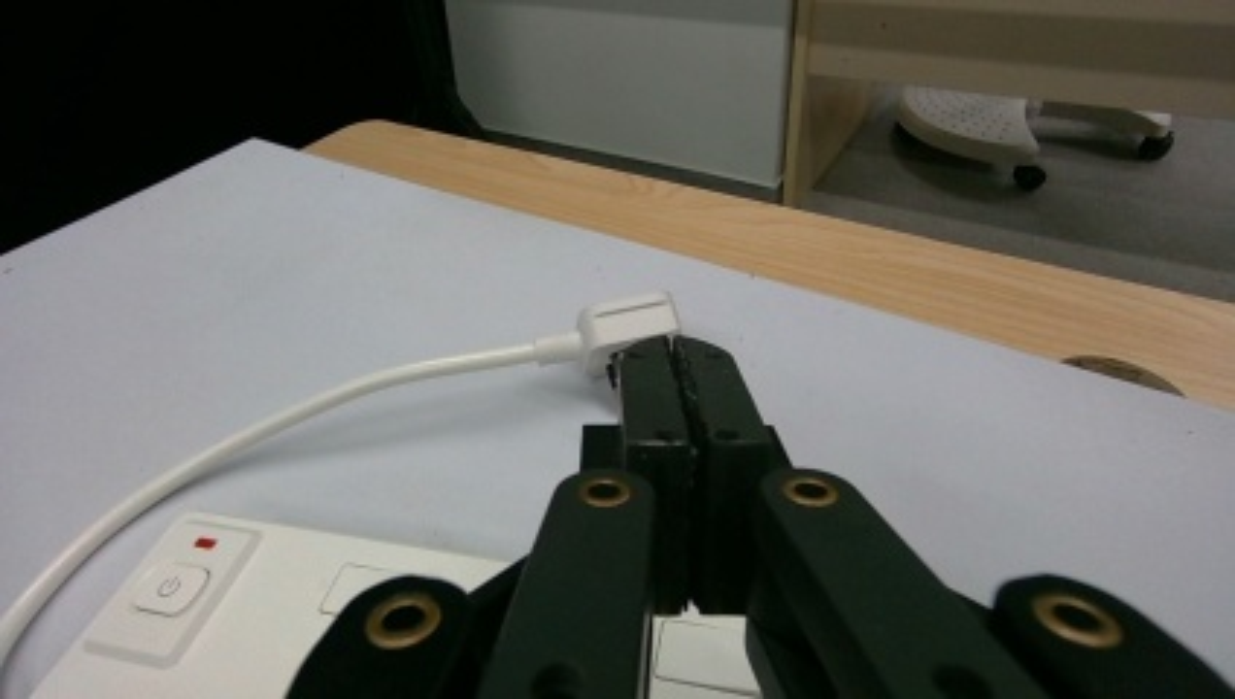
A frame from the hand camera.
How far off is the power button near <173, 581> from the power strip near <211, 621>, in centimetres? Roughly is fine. 2 centimetres
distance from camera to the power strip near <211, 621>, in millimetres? 161 millimetres
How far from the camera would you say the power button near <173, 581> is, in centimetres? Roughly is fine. 17 centimetres
